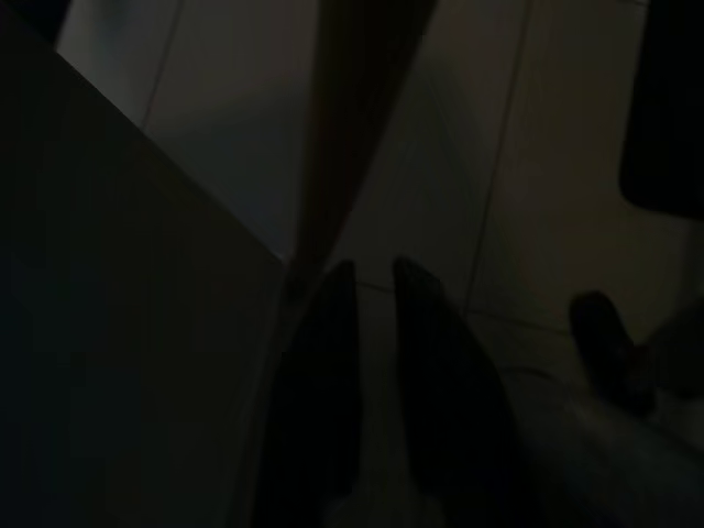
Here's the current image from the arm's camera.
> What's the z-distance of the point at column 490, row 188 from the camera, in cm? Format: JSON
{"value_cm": 67.3}
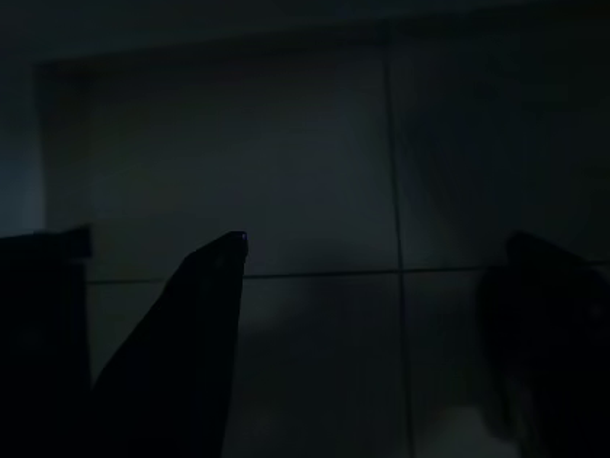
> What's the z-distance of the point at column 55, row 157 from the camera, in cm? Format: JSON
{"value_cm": 71.5}
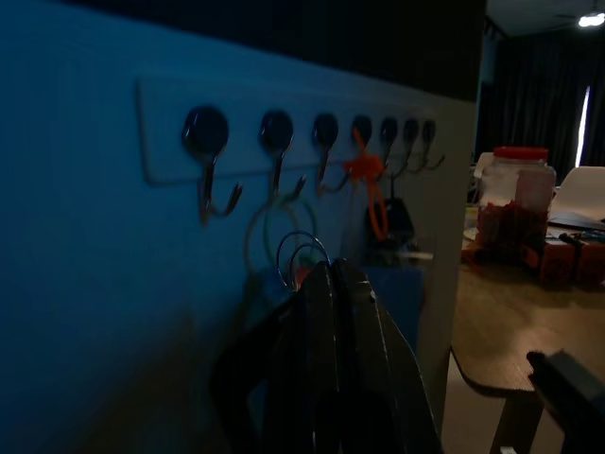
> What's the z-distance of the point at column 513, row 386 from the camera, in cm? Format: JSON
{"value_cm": 43.6}
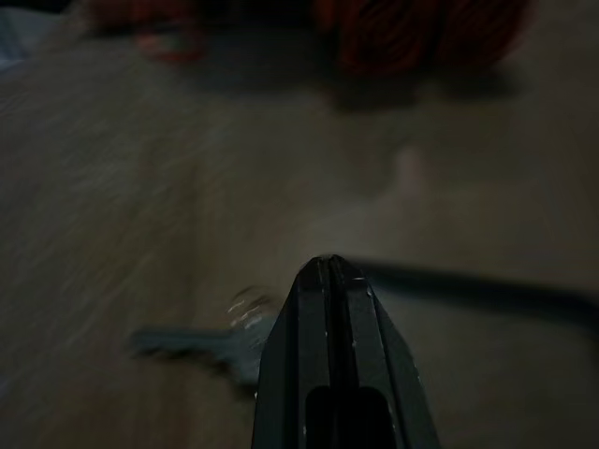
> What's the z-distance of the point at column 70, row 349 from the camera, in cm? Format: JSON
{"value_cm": 12.5}
